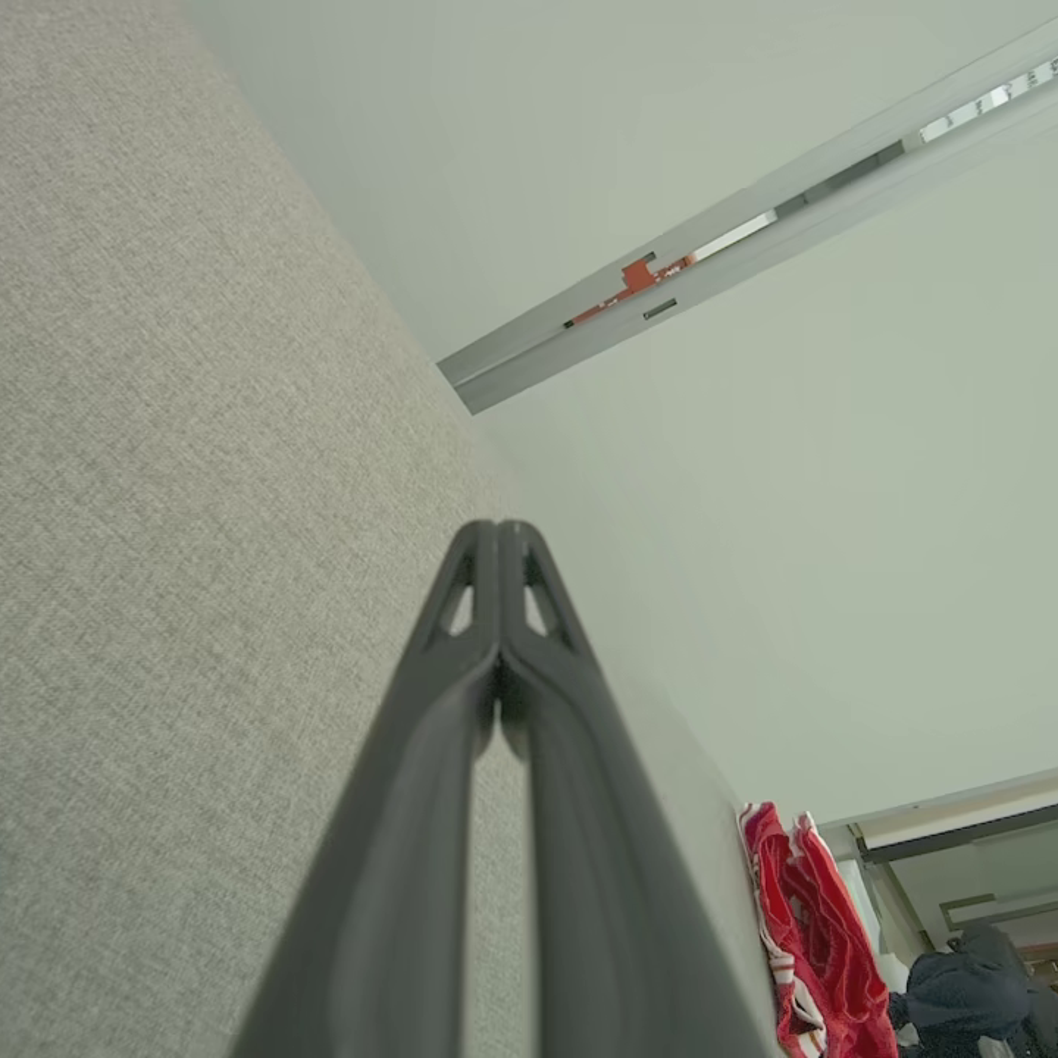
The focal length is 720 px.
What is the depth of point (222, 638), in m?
0.21
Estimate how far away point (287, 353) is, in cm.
30.5
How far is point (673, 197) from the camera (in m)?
0.67
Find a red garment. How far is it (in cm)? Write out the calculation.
Pixel: (830, 989)
Endpoints: (763, 941), (860, 924)
Apparent size = sqrt((860 - 763)^2 + (941 - 924)^2) = 98 px
Physical size: about 7.4 cm
Depth = focal length * physical size / apparent size = 720 * 7.4 / 98 = 54.4 cm
